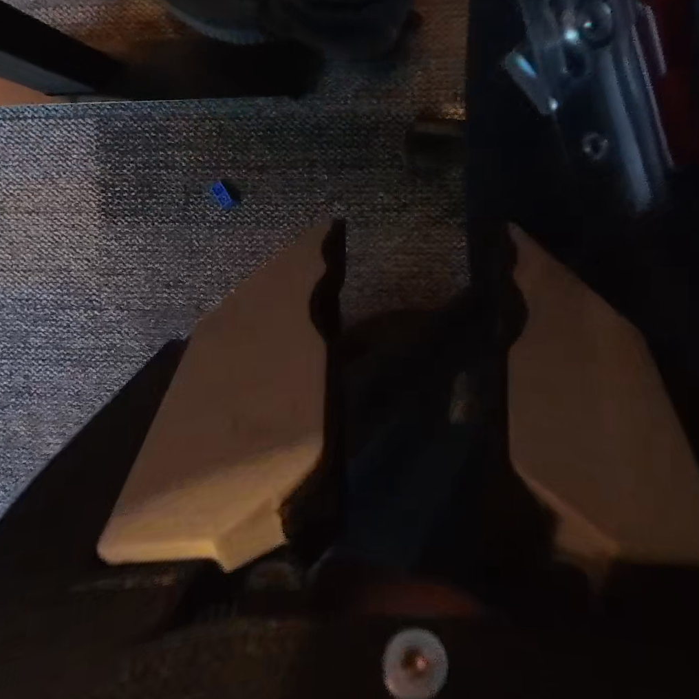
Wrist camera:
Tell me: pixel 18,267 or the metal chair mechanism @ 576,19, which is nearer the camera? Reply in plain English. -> The metal chair mechanism @ 576,19 is the nearer one.
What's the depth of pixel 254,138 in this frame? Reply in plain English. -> Its depth is about 0.70 metres.
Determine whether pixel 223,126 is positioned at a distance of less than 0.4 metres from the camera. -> No
